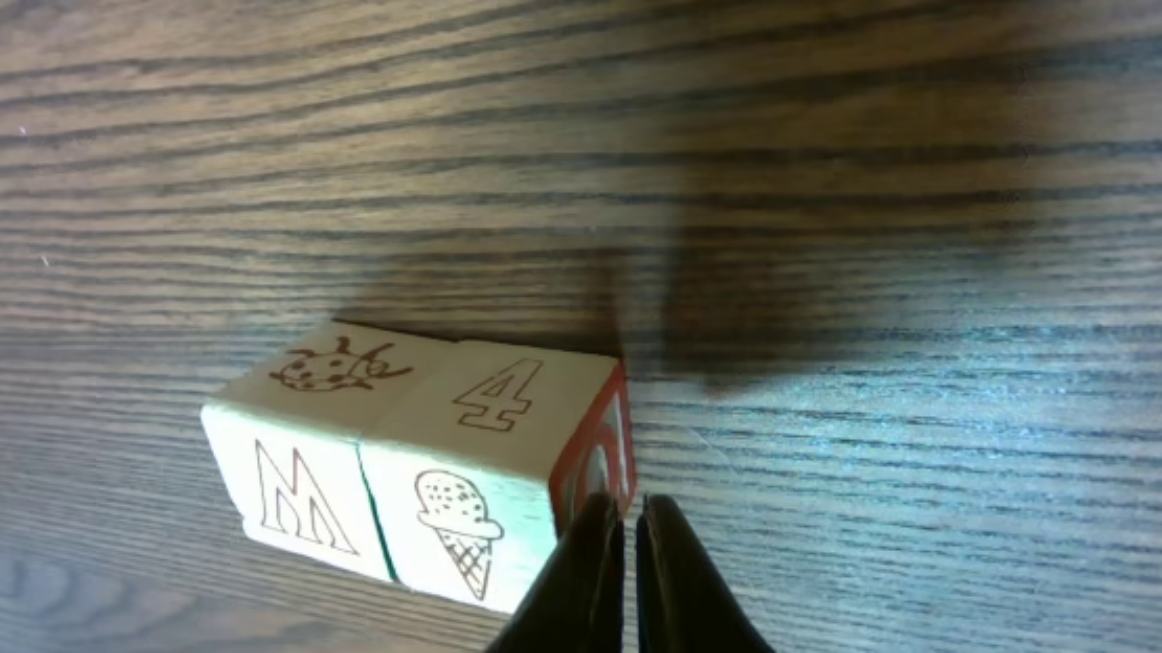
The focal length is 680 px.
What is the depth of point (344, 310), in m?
0.128
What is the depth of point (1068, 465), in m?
0.094
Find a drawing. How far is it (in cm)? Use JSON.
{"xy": [453, 513], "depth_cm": 9.3}
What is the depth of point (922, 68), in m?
0.079
